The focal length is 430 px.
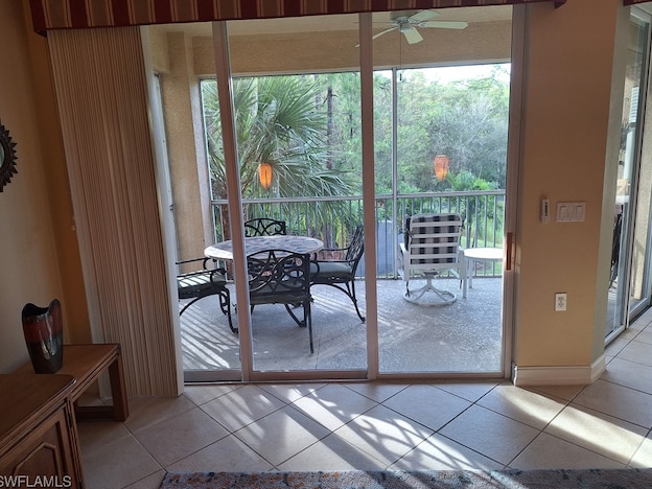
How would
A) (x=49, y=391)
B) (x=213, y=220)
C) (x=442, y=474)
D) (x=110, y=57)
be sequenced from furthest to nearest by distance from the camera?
(x=213, y=220), (x=110, y=57), (x=442, y=474), (x=49, y=391)

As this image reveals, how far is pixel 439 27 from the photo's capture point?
2994 millimetres

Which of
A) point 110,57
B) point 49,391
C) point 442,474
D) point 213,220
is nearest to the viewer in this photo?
point 49,391

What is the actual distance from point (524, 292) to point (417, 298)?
47.5 inches

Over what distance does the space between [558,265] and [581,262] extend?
13 centimetres

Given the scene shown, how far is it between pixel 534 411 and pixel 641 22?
2608mm

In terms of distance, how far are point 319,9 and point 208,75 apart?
82cm

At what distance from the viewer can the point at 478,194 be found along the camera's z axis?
2.98 meters

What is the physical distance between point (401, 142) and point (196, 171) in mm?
1396

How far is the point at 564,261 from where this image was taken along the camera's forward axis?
2478 millimetres

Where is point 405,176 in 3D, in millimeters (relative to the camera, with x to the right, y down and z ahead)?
(547, -468, 2954)

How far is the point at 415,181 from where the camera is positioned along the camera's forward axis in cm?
300

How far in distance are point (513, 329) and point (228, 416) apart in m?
1.77

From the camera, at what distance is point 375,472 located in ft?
6.31

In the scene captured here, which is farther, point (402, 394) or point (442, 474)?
point (402, 394)

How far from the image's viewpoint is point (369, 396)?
8.39ft

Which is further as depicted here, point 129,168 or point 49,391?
point 129,168

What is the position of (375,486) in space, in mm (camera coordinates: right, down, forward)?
(212, 1031, 1837)

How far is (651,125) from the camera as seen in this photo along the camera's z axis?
3158mm

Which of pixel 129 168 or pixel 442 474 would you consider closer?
pixel 442 474

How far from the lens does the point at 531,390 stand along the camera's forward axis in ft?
8.39

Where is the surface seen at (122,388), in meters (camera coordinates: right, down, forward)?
(-1.13, 0.80, 2.40)

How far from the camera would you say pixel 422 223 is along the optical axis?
3.53 metres
